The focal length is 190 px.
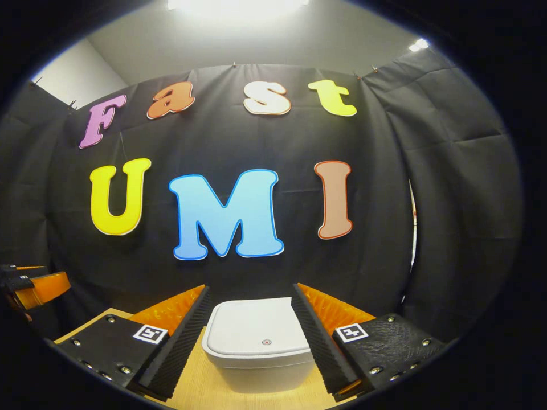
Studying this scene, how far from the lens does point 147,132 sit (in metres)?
0.516

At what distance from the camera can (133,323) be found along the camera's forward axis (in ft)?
0.173

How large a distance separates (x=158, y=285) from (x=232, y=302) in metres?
0.334

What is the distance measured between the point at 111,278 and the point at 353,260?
940 millimetres

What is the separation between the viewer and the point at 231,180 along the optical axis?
0.546 m

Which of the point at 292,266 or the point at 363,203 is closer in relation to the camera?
the point at 292,266

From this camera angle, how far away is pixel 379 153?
24.71 inches

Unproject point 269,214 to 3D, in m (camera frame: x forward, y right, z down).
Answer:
(0.544, -0.012, 0.034)

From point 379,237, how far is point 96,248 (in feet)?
3.620

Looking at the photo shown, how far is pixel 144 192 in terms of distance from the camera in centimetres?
49.2

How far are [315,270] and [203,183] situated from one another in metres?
0.492

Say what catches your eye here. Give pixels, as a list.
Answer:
- wooden desktop (203, 384)
- white desktop garbage bin (257, 344)

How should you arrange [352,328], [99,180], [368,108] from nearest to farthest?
[352,328], [99,180], [368,108]

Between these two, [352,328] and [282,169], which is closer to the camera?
[352,328]

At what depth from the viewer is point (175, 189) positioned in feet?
1.668

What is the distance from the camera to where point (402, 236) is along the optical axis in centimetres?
58.7

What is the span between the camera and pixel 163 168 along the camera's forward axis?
1.684 feet

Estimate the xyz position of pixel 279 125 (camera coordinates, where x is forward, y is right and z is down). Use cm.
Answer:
(60.5, 3.0, -32.7)
